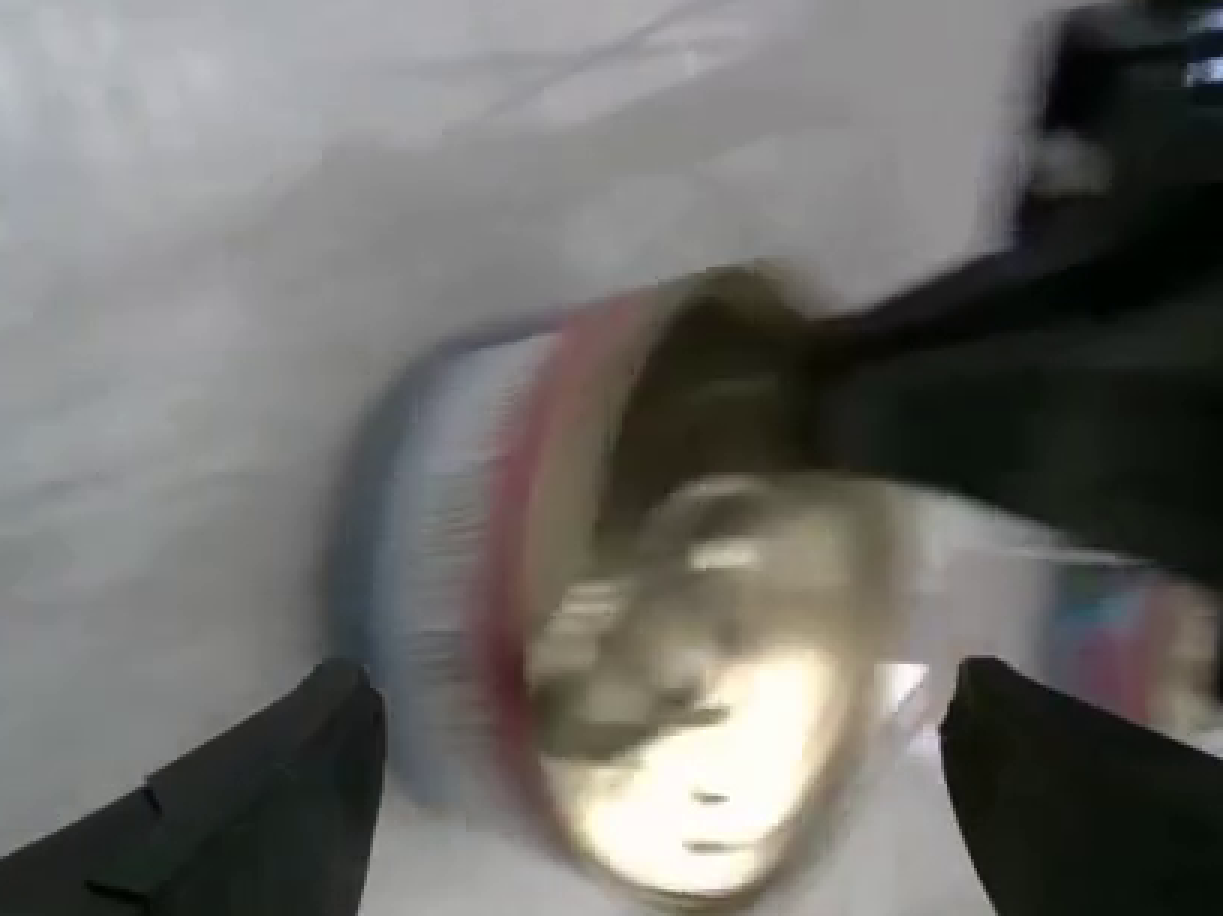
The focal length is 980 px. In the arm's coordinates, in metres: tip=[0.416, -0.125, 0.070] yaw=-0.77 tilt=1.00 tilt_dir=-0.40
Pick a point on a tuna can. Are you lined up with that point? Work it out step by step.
Tuna can: at (611, 611)
Where the gripper would land if lowered straight down: (619, 705)
Offset right in the image ~ 0.000 m
Offset up in the image ~ 0.011 m
Image right, in the arm's axes = (cos(yaw), sin(yaw)) = (cos(-0.77), sin(-0.77)) = (0.718, -0.696)
Image up, in the arm's axes = (-sin(yaw), cos(yaw)) = (0.696, 0.718)
Move = offset right * image right + offset up * image up = 0.000 * (0.718, -0.696) + 0.011 * (0.696, 0.718) = (0.008, 0.008) m
Goal = tip + move = (0.416, -0.125) + (0.008, 0.008) = (0.424, -0.117) m
Distance to move = sqrt(0.008**2 + 0.008**2) = 0.011 m
Lined up (within 0.02 m)? 0.011 < 0.02, so yes
